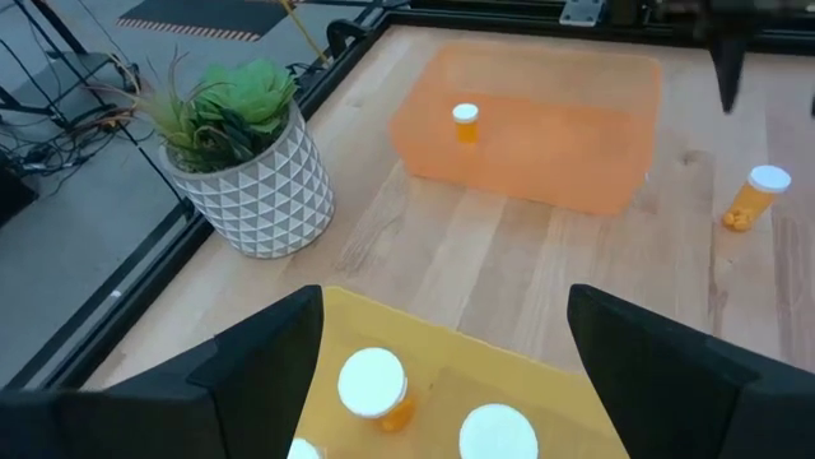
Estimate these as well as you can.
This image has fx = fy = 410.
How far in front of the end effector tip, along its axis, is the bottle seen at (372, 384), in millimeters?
122 millimeters in the pointing direction.

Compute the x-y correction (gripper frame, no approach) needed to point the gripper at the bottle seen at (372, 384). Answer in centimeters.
The gripper should go 4 centimeters to the left and 13 centimeters down.

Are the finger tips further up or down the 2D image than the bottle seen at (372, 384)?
The finger tips are further up in the 2D image.

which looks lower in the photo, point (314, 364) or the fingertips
Point (314, 364) is lower in the photo.

